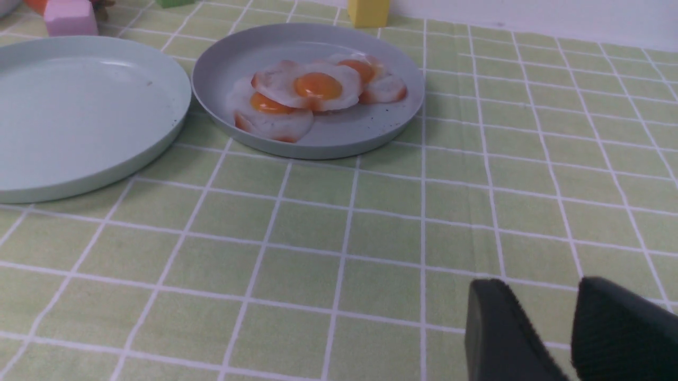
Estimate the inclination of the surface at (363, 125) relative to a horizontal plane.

approximately 2°

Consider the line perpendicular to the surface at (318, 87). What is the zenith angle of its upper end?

approximately 6°

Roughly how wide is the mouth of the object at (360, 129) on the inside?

approximately 17.2 cm

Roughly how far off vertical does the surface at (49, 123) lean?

approximately 89°

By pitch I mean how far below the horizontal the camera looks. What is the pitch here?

approximately 43°

